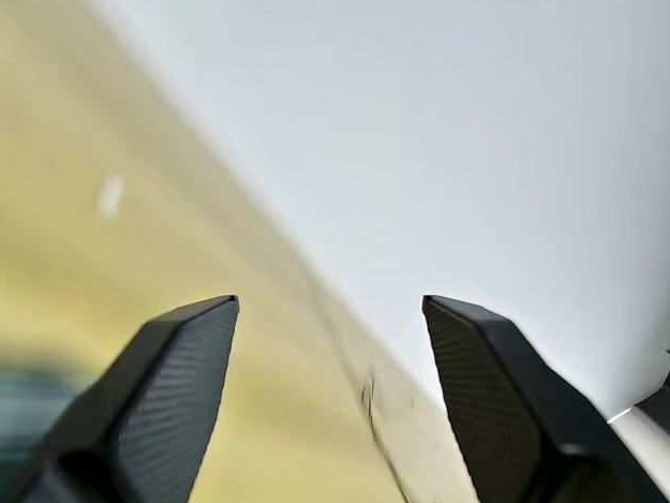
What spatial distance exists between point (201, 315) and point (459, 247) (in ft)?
2.605

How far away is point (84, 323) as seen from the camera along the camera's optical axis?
0.194 m

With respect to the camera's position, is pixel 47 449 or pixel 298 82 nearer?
pixel 47 449

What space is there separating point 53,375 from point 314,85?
57.6cm

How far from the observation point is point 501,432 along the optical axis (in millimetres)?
63

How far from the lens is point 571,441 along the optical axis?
0.160 ft

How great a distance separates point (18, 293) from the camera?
6.68 inches

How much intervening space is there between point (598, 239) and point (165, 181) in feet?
3.383

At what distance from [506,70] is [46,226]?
28.96 inches

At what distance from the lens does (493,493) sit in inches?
2.56

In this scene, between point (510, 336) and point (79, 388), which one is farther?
point (79, 388)

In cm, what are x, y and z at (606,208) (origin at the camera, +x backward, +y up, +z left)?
(-84.1, 10.8, -68.8)

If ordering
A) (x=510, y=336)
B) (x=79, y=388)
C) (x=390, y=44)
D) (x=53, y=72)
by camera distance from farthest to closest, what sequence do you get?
1. (x=390, y=44)
2. (x=53, y=72)
3. (x=79, y=388)
4. (x=510, y=336)

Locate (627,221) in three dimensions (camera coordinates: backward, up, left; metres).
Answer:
(-0.874, 0.079, -0.775)

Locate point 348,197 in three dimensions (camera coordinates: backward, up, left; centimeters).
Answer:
(-69.0, 11.1, -2.9)

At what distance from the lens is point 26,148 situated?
23.0 cm

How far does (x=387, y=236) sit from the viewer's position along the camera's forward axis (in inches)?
29.40

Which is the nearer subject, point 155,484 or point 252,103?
point 155,484

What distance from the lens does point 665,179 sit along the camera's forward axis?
839 millimetres

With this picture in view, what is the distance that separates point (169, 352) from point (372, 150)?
641 millimetres

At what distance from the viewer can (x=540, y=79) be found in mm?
657

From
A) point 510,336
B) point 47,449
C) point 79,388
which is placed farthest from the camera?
point 79,388

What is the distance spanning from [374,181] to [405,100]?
15.7 cm
